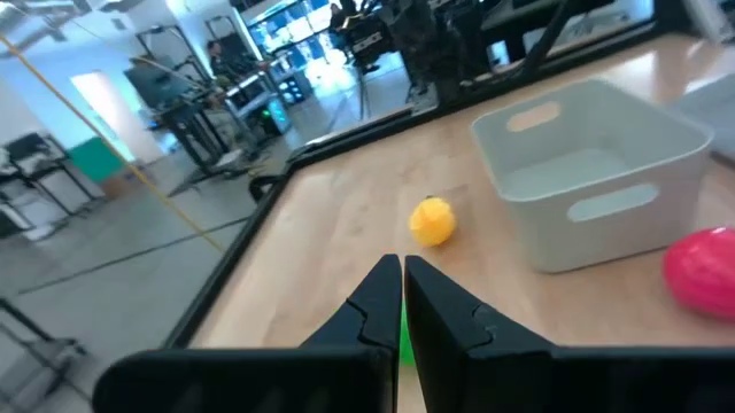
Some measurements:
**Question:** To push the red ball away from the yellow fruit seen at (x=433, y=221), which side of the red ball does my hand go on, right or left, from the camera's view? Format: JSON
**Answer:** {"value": "left"}

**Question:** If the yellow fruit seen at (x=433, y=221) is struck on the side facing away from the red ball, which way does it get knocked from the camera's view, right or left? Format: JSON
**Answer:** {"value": "right"}

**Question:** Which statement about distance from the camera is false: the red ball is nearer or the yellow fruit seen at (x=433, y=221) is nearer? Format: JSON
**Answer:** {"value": "the yellow fruit is nearer"}

